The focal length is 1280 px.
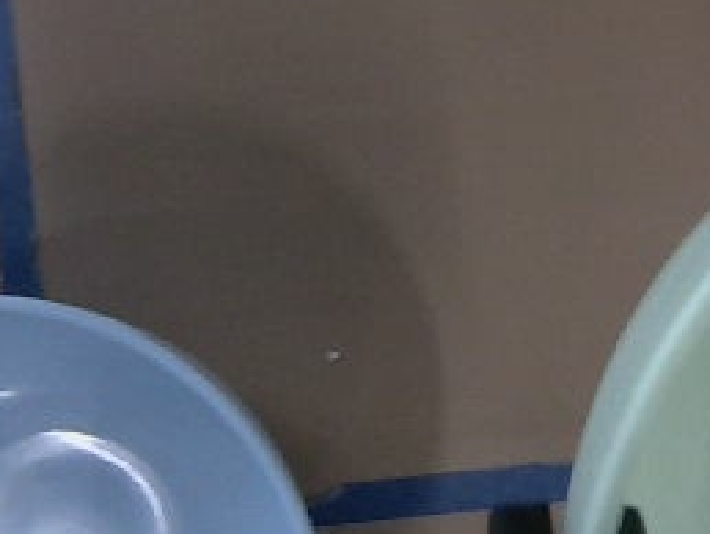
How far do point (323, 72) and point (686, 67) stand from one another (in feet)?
0.287

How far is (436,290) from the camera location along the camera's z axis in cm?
31.1

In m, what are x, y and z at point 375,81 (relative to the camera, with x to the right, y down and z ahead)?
(0.005, -0.045, 0.306)

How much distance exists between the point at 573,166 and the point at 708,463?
0.445 ft

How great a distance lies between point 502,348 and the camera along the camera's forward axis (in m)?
0.311

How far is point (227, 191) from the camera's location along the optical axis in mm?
313

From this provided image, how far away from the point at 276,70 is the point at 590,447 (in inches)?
6.95

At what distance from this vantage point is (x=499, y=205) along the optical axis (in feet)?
1.008

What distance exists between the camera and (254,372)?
31.8cm

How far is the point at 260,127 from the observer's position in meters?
0.310

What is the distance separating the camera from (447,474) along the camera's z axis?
316mm

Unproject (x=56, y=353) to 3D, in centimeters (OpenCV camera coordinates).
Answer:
(-6.3, 1.8, 28.2)

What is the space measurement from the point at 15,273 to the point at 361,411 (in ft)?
0.296

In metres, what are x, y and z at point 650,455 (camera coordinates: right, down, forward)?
(0.039, 0.025, 0.171)

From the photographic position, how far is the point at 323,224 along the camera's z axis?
0.312 metres

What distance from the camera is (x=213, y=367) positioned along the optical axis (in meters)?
0.319
